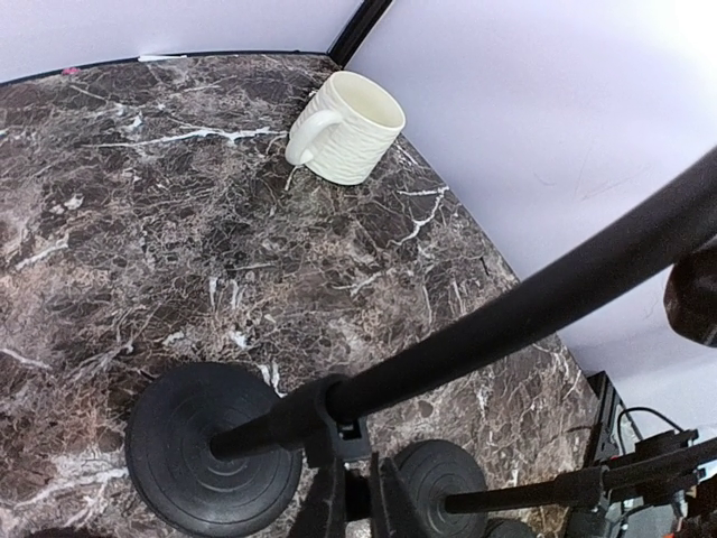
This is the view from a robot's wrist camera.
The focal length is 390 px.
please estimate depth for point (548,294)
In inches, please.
Looks like 2.5 in.
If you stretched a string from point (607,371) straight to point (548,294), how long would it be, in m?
Estimated: 0.651 m.
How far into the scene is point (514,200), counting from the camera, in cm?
Somewhere near 55.1 cm.
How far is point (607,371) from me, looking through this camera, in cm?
About 54.1 cm from the camera.
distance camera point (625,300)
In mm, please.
486 mm or so.
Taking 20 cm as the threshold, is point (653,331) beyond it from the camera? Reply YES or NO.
YES
